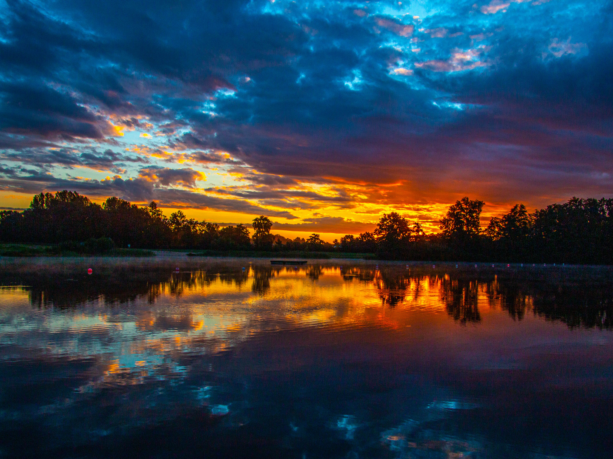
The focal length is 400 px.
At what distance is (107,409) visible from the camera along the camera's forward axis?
5.85 meters

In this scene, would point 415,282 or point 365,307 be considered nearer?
point 365,307

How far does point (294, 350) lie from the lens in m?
9.16

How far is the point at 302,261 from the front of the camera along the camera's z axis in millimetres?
61111

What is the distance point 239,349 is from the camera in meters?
9.15

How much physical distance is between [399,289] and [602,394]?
16607 mm

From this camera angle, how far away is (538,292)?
23.0m

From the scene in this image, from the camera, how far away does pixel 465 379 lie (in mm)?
7516

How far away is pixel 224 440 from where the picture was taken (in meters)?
5.05

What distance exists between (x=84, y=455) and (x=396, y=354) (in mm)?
6378

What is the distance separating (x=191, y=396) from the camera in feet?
20.8

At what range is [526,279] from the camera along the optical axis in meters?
34.3

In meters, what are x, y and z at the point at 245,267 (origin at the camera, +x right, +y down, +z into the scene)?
(-6.93, 4.37, 45.34)

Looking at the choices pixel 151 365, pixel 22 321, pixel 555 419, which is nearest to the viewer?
pixel 555 419

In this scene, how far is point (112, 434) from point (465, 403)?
204 inches

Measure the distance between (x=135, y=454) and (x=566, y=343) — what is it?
10.6 m

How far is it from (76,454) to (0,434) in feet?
4.28

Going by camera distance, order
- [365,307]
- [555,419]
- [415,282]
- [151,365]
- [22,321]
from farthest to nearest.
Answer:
[415,282]
[365,307]
[22,321]
[151,365]
[555,419]

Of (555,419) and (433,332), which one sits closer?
(555,419)

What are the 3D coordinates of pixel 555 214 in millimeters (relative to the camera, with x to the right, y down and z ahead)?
(50004, -2889, 78821)

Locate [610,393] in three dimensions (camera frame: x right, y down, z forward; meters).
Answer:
(5.40, 2.93, 6.96)

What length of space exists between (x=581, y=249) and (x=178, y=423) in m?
85.8

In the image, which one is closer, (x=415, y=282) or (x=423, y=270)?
(x=415, y=282)
